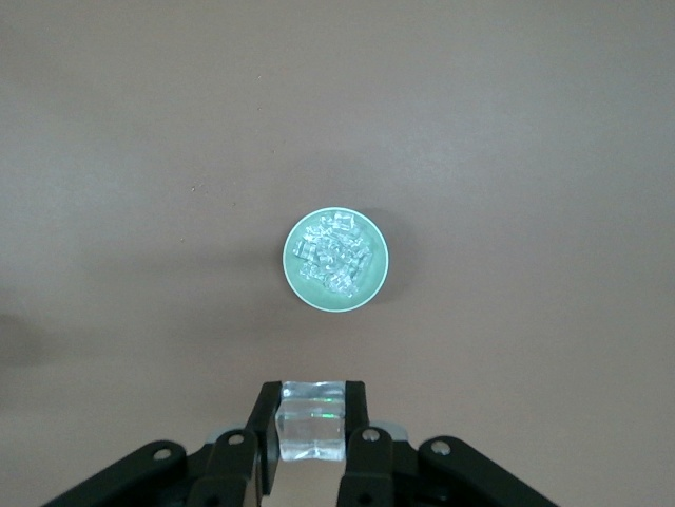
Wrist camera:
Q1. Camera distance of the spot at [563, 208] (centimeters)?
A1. 54.1 centimeters.

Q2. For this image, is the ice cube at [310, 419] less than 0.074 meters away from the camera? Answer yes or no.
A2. no

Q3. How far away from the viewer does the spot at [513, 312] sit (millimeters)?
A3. 566 millimeters or so.

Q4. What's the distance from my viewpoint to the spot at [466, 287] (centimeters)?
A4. That's 56.6 centimeters.

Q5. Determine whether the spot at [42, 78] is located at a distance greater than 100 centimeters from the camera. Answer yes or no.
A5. no

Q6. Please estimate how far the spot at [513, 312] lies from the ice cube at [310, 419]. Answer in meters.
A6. Just about 0.499 meters.

